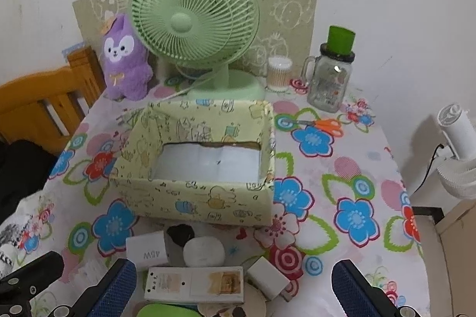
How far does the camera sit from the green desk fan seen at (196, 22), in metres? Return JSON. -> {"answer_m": 0.272}
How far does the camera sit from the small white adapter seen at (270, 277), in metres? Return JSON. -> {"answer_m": 0.254}
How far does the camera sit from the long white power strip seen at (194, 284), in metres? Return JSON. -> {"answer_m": 0.261}
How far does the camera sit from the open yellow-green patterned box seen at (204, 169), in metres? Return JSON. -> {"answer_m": 0.380}
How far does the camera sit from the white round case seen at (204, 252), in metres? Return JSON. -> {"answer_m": 0.292}
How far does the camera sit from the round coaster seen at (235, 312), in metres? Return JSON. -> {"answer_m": 0.258}
